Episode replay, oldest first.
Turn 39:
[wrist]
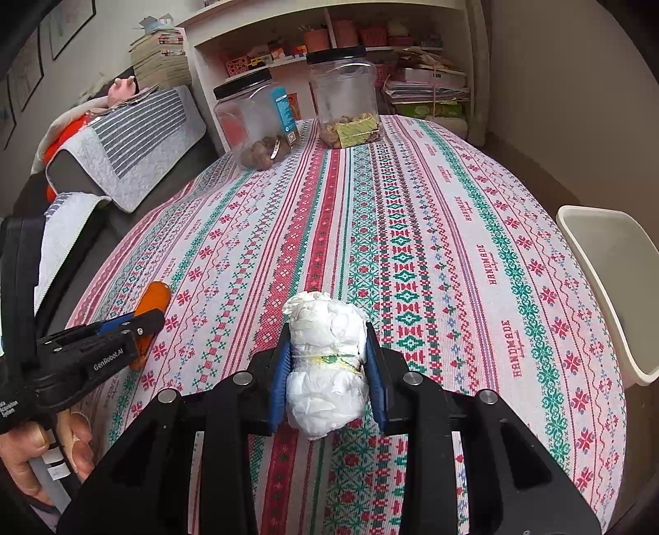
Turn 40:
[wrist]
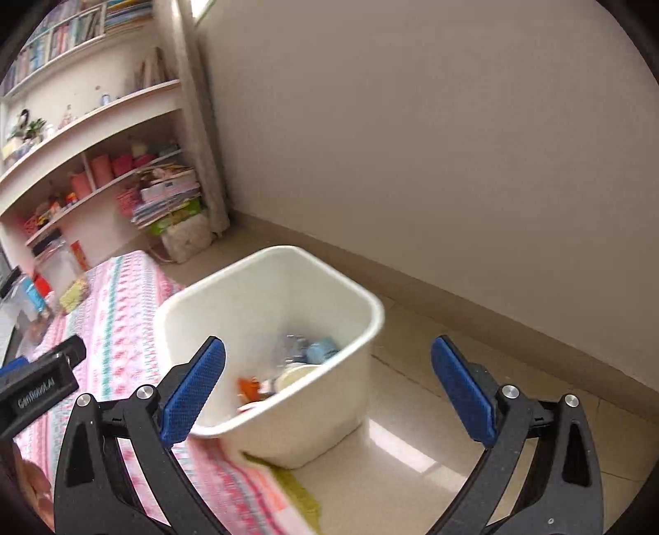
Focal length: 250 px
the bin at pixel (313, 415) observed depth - 22 cm
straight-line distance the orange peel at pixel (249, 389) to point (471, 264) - 47 cm
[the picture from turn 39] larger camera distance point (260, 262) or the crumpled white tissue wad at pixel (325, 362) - Point (260, 262)
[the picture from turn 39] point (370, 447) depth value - 11 cm
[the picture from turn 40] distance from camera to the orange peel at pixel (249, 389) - 41 cm
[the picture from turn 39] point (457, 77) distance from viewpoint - 65 cm
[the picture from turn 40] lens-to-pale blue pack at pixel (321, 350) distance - 35 cm
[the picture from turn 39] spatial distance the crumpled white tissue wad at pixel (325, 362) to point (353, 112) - 36 cm
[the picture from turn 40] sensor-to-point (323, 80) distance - 44 cm
